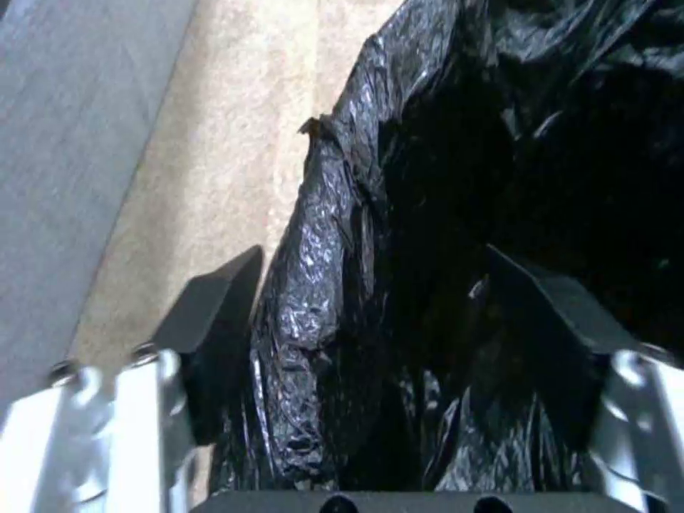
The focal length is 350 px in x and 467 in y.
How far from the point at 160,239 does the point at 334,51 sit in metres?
0.280

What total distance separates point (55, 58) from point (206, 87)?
0.177 metres

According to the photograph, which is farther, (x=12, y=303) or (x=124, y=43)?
(x=124, y=43)

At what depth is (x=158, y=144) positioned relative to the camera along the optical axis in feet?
1.361

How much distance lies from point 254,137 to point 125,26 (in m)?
0.150

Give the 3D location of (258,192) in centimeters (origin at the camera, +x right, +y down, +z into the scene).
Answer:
(-9.9, -5.8, 39.6)

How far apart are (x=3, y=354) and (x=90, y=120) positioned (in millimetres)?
167

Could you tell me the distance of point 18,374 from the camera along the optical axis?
0.941 ft

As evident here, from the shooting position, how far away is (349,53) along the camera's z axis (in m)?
0.462

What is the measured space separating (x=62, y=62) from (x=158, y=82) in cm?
14.6

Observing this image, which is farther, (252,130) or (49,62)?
(252,130)

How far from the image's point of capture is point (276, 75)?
0.449 m

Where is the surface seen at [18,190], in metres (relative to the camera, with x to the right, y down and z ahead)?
(-0.251, -0.040, 0.265)

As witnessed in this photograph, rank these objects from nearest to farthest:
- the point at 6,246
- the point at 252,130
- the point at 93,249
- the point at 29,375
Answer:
the point at 6,246 → the point at 29,375 → the point at 93,249 → the point at 252,130

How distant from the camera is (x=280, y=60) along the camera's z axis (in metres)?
0.457

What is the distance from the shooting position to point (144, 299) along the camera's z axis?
1.171 feet

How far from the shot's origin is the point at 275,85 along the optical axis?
17.48 inches

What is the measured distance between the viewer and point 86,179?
0.334m

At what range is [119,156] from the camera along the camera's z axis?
37.5 centimetres

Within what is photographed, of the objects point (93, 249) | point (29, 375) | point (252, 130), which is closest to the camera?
point (29, 375)

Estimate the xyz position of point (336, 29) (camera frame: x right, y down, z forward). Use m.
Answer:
(-0.012, -0.235, 0.474)

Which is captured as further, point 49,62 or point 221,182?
point 221,182

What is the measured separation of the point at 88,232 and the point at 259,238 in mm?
168
